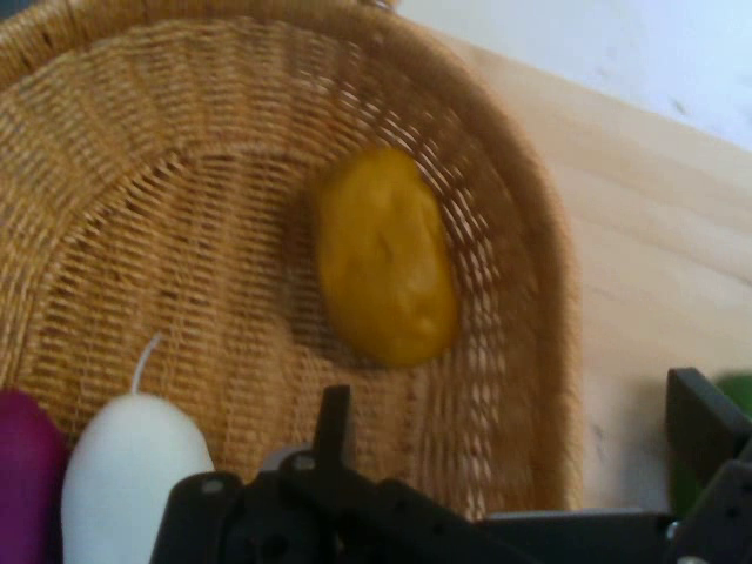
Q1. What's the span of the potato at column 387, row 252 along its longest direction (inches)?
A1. About 4 inches, I think.

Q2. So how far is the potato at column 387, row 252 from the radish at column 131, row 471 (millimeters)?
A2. Looks like 121 millimeters.

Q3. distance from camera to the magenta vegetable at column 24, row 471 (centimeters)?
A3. About 25 centimeters.

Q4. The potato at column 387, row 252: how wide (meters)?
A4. That'd be about 0.05 meters.

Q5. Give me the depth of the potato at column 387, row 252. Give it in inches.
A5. 11 inches.

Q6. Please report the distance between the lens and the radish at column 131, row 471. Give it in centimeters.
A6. Maybe 25 centimeters.

